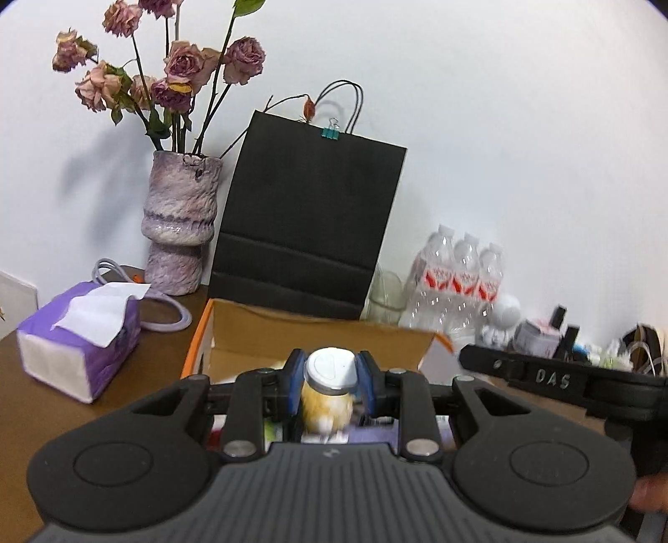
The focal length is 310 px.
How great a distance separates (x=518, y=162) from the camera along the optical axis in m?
0.564

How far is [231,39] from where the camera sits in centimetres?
45.0

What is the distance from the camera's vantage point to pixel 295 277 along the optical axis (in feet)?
1.625

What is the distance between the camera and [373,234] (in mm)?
477

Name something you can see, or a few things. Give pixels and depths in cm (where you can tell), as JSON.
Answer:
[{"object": "brown desk", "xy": [38, 401]}, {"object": "open cardboard box", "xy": [317, 338], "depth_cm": 40.5}, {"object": "purple tissue pack", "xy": [79, 334], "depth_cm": 21.0}, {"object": "small white-capped bottle", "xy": [330, 370], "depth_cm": 13.5}, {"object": "black paper bag", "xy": [309, 217], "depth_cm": 47.4}]

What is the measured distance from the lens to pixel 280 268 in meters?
0.490

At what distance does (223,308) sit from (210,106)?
0.951 ft

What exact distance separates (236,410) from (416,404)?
49 mm

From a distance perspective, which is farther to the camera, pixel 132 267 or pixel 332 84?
pixel 132 267

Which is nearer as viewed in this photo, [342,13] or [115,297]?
[115,297]

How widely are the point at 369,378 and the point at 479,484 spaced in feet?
0.223

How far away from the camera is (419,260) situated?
60.0cm

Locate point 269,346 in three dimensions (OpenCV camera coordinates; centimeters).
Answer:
(-8.3, 8.5, 39.7)

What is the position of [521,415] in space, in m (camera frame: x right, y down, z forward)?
(0.050, 0.036, 0.066)

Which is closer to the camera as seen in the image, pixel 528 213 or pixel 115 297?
pixel 115 297

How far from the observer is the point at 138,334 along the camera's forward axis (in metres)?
0.332

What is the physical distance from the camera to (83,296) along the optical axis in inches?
9.89

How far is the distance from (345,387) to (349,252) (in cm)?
36.8
